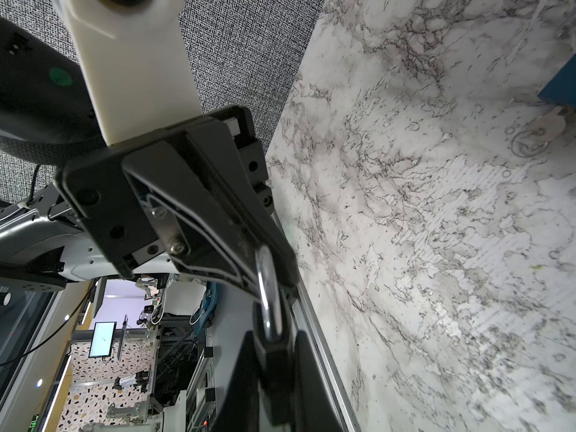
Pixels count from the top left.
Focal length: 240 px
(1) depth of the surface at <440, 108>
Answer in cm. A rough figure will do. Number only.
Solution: 23
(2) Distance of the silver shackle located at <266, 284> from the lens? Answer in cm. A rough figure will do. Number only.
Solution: 8
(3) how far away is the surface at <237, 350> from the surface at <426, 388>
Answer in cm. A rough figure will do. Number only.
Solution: 47
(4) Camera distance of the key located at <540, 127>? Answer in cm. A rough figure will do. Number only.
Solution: 16
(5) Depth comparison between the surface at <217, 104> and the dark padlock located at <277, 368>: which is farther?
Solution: surface at <217, 104>
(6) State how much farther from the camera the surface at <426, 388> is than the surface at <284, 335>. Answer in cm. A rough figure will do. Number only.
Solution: 13
